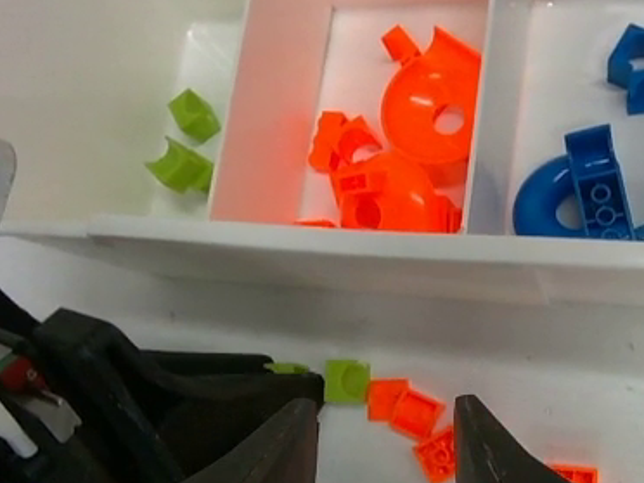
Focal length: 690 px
Looking down the gripper's axis, the fingertips are behind the green lego seen at (345, 378) by 2.8 inches.
Lining my fingers up with the green lego seen at (345, 378) takes a sideways move of 0.7 inches left.
